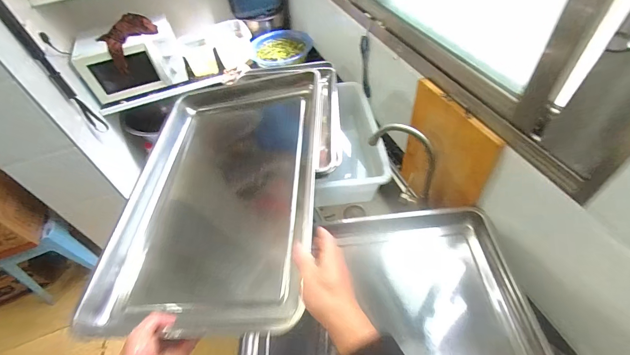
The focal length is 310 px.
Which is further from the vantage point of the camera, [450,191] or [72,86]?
[72,86]

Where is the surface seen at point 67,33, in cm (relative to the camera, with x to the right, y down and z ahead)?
(-81.0, -47.0, 101.6)

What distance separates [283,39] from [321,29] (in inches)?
9.49

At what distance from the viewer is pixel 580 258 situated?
1.801ft

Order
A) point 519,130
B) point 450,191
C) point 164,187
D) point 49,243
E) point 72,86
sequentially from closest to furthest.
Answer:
point 519,130
point 164,187
point 450,191
point 72,86
point 49,243

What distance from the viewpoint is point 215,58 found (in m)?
1.363

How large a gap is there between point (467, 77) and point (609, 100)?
23.9cm

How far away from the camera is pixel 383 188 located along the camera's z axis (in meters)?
1.184

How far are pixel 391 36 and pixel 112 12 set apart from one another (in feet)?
3.284

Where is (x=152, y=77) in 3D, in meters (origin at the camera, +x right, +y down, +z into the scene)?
(-0.666, -0.409, 1.269)

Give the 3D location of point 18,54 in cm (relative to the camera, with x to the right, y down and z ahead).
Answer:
(-79.0, -32.7, 82.6)

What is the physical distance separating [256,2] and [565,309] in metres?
1.512

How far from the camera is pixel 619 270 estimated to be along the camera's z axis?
0.488 meters

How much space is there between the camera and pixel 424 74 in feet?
2.563

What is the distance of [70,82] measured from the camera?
3.398 ft

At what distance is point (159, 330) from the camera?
43.4 cm

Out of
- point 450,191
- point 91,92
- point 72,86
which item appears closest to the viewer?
point 450,191

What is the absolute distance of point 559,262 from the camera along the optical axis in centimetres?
59.5

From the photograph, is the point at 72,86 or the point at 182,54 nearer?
the point at 72,86

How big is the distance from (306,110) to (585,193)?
0.528 metres

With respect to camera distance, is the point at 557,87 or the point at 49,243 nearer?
the point at 557,87

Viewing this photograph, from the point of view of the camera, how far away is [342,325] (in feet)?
1.083

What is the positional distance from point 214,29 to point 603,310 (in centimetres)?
154.6
